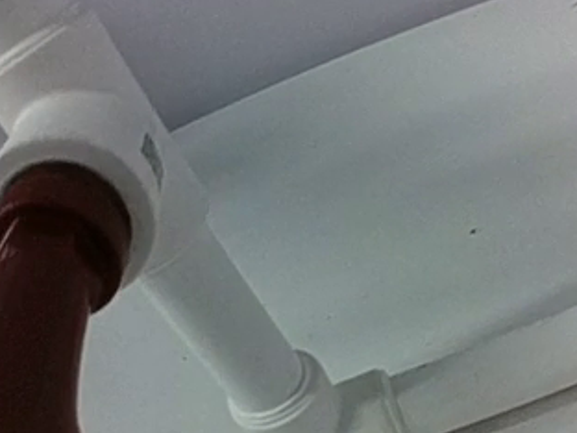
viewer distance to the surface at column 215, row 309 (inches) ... 6.7
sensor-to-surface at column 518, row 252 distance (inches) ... 10.9
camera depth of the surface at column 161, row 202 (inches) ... 5.5
